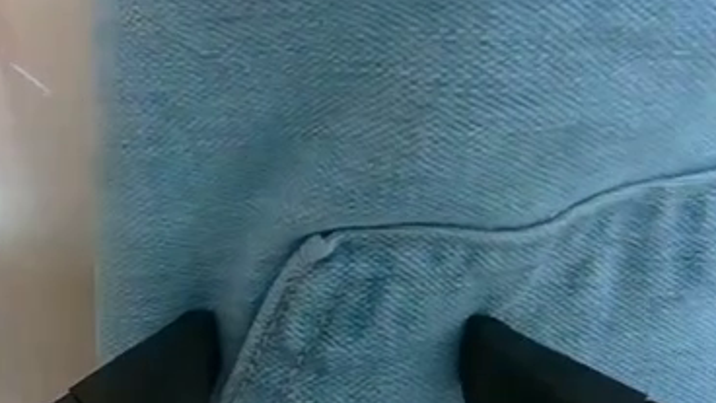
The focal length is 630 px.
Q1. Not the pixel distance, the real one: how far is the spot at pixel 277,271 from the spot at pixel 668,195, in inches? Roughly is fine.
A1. About 3 inches, straight-line.

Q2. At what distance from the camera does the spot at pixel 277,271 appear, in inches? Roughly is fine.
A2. Roughly 4 inches.

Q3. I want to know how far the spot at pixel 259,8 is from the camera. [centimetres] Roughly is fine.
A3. The spot at pixel 259,8 sits about 9 centimetres away.

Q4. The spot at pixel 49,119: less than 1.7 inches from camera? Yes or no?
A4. No.

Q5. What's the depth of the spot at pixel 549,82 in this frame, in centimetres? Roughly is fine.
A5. 10 centimetres from the camera.

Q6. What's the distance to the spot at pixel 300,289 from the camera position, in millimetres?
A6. Close to 98 millimetres.

